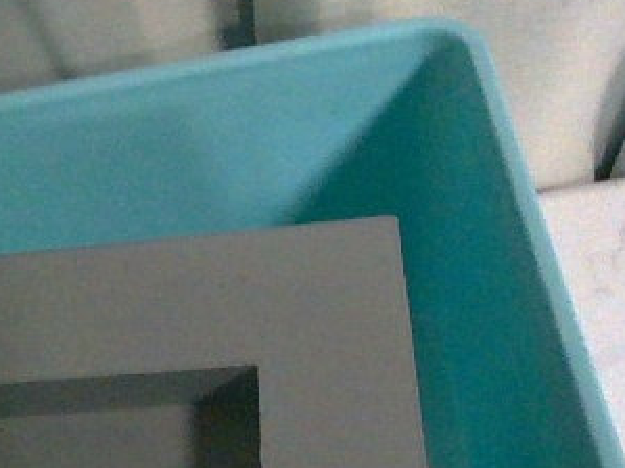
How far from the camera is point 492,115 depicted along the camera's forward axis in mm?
170

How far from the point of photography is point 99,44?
20.0cm

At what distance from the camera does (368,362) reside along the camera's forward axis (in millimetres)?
97

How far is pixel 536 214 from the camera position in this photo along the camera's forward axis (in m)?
0.153

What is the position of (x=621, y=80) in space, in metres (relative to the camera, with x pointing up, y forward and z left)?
(0.046, 0.263, -0.093)

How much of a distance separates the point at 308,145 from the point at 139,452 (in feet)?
0.384

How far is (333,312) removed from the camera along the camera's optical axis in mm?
101

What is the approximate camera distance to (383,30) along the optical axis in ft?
0.636

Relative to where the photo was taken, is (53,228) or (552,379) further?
(53,228)

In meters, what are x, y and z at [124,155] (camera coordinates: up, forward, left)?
(0.019, 0.202, 0.046)

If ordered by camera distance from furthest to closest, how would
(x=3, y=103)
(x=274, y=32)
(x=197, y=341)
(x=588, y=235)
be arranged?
(x=588, y=235)
(x=274, y=32)
(x=3, y=103)
(x=197, y=341)

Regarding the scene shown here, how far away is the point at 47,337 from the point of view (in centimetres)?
10.1

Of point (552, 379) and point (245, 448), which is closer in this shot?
point (245, 448)

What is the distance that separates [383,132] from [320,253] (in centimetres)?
10.8

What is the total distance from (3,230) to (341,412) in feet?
0.489

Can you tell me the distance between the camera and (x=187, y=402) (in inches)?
4.18

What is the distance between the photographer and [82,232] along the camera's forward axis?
0.219m

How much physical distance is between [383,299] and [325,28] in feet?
0.394

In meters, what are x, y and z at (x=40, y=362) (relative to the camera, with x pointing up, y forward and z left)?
(-0.016, 0.099, 0.033)

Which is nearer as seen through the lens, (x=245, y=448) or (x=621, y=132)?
(x=245, y=448)

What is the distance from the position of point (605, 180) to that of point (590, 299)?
55mm

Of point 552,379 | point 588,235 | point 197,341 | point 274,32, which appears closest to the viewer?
point 197,341

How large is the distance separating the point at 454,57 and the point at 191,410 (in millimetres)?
113
